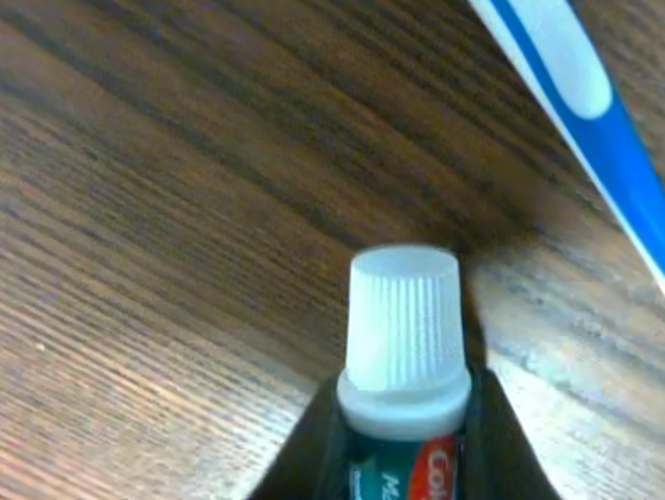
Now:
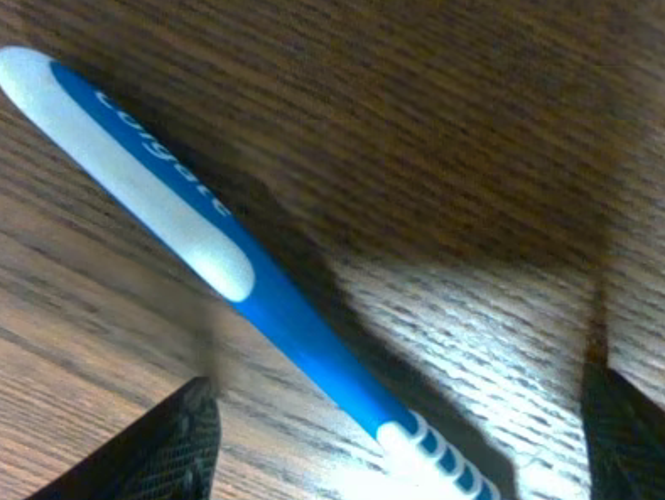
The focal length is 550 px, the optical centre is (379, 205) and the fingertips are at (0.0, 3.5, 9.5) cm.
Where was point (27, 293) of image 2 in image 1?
[288, 120]
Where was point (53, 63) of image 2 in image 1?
out of view
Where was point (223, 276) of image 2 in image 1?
[582, 84]
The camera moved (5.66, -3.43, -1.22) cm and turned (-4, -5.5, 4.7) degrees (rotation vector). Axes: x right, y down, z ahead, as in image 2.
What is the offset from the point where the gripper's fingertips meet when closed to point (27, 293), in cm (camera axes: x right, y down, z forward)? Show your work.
In image 1: (288, 120)
Lens distortion: small
Corrected for the turn = (288, 120) rotated by (4, 5.5, -4.7) degrees = (332, 87)
Shift in x = 332 - 27 = 305 px
Pixels from centre = 332 - 379 = -47 px
Depth = (focal length * move right - pixels from centre * move ahead) / shift = (550 * 5.66 - (-47) * (-1.22)) / 305 = (3113 - 57.34) / 305 = 3055.66 / 305 = 10.0 cm
Right of the camera = (x - centre x) * depth / focal length = (27 - 379) * 10.0 / 550 = -6.4 cm
Down from the camera = (y - centre y) * depth / focal length = (293 - 205) * 10.0 / 550 = 1.6 cm
Offset = (right, down, depth) - fingertips = (-6.4, 1.6, 10.0) - (0.0, 3.5, 9.5) = (-6.4, -1.9, 0.5) cm
Is that point where the fingertips would close? no
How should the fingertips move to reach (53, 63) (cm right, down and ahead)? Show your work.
In image 1: out of view, so can't triangulate
Depth: about 7.9 cm
Right of the camera = (x - centre x) * depth / focal length = (53 - 379) * 7.9 / 550 = -4.7 cm
Down from the camera = (y - centre y) * depth / focal length = (63 - 205) * 7.9 / 550 = -2.0 cm
Offset = (right, down, depth) - fingertips = (-4.7, -2.0, 7.9) - (0.0, 3.5, 9.5) = (-4.7, -5.5, -1.6) cm
Is that point where the fingertips would close? no
